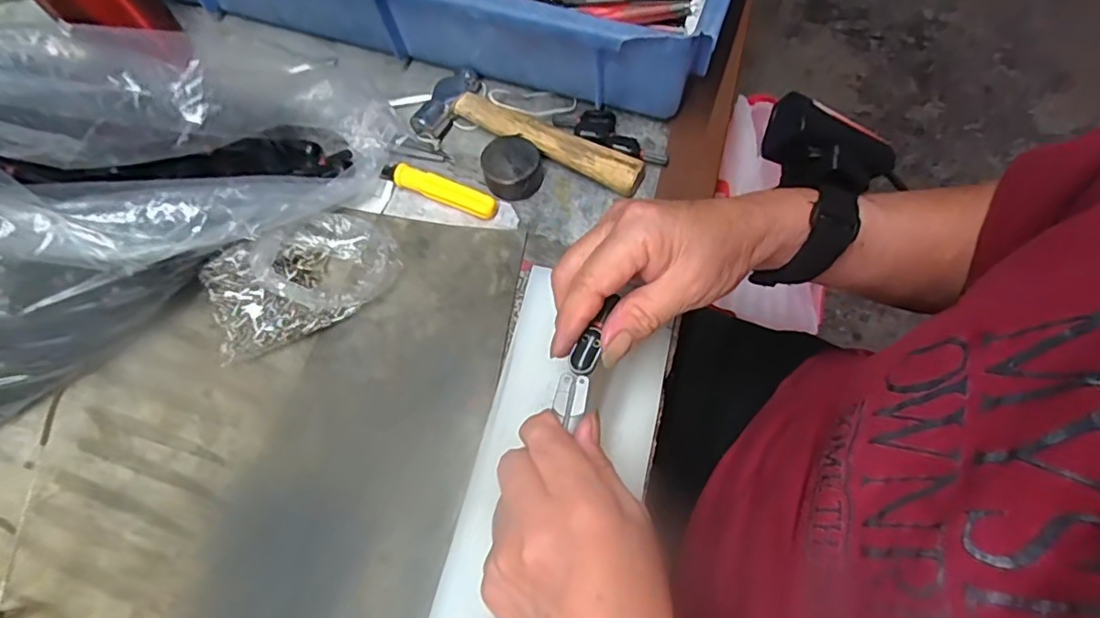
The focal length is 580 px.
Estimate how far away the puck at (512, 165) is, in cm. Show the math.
Edges: (513, 135), (512, 203)
True size: about 4.6 cm
Size in pixels = sqrt((513 - 512)^2 + (203 - 135)^2) = 68 px
Depth = focal length * true size / size in pixels = 580 * 4.6 / 68 = 39.2 cm
